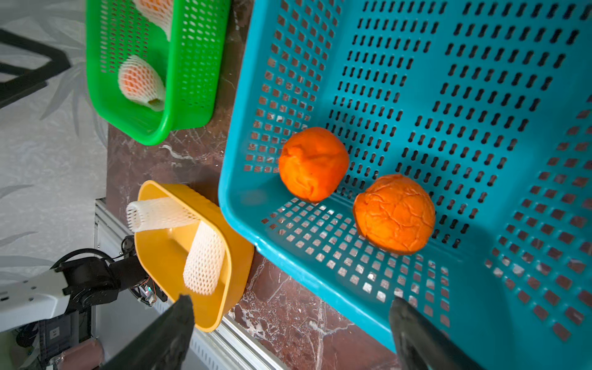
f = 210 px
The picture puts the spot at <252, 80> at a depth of 182 millimetres.
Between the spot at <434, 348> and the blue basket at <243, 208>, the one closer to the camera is the spot at <434, 348>.
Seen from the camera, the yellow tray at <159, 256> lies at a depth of 409 millimetres.
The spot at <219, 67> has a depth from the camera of 323 millimetres.
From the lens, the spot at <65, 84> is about 522 millimetres away.
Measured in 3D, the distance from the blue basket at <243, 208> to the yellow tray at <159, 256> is 306 millimetres.
